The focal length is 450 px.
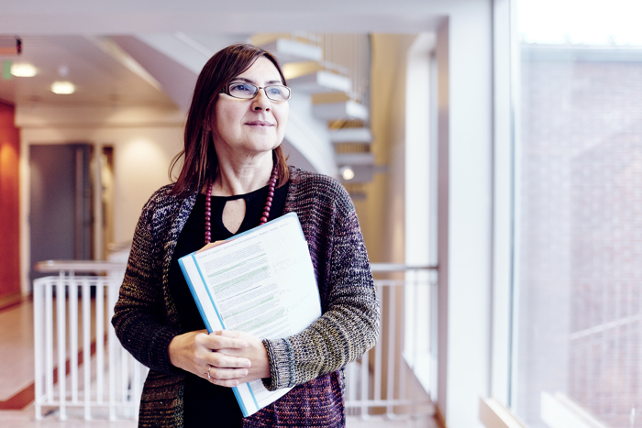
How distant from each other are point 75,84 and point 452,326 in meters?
5.15

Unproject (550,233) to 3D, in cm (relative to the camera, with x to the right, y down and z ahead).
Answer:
(95, 8, 187)

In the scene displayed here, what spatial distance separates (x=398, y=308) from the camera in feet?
14.3

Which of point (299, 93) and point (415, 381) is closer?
point (415, 381)

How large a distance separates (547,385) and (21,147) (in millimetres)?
7525

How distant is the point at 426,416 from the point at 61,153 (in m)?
6.47

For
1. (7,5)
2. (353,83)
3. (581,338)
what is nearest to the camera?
(581,338)

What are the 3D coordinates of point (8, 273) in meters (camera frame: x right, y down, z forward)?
(-4.42, 0.84, 6.40)

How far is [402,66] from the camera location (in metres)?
4.14

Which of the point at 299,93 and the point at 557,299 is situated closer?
the point at 557,299

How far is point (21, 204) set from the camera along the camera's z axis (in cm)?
679

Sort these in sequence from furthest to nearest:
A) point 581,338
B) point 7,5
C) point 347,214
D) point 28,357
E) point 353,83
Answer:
point 353,83, point 28,357, point 7,5, point 581,338, point 347,214

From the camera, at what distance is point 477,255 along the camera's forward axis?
2.34 m

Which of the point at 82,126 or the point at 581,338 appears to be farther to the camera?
the point at 82,126

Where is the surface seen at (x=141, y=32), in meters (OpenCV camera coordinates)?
(-1.02, -1.03, 2.56)

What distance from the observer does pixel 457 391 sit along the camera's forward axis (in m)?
2.36

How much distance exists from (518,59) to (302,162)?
225 centimetres

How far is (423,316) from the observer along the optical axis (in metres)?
3.81

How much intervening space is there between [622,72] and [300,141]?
2.76 metres

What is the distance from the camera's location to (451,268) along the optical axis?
7.65ft

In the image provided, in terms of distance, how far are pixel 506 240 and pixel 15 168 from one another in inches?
275

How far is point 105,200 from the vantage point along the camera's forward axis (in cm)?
703

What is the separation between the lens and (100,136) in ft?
22.4
